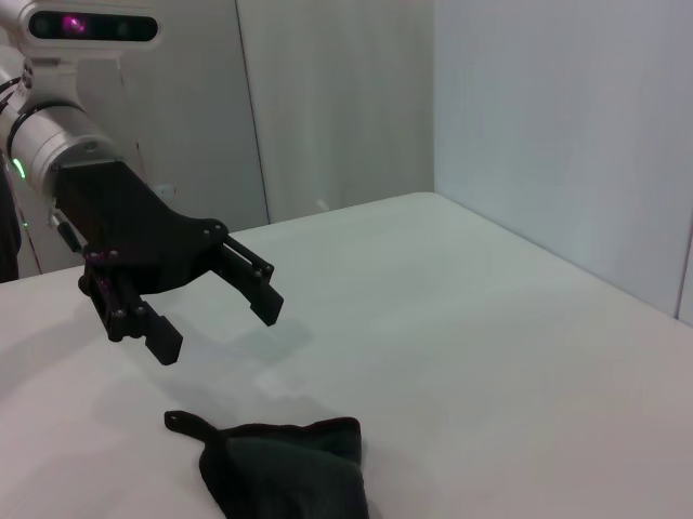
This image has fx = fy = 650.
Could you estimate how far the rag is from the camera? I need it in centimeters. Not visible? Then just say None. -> 37.7 cm
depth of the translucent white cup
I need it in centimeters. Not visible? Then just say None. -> None
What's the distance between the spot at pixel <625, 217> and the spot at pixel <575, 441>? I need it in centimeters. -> 23.6 cm
